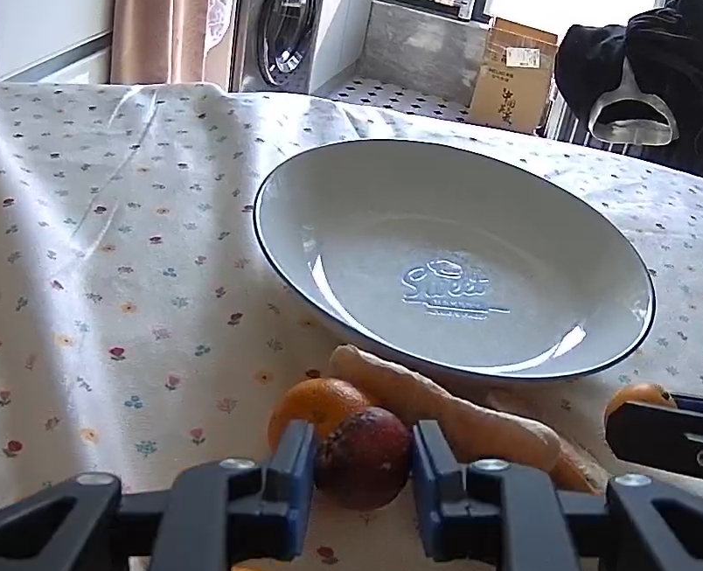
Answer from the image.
### Which is nearest the camera out of pixel 94,516 and pixel 128,76?
Pixel 94,516

### Tell me the distance from the viewpoint to pixel 48,64.
0.981m

### Please give distance of pixel 71,428 from pixel 128,76.
1.126m

### What depth does the camera see pixel 406,250 at?
0.361m

### How far off is pixel 28,39 from whoever took this picture?
0.907m

### Give me the depth of pixel 71,428.
0.218m

### Need depth of pixel 358,470 from the camera.
0.131m

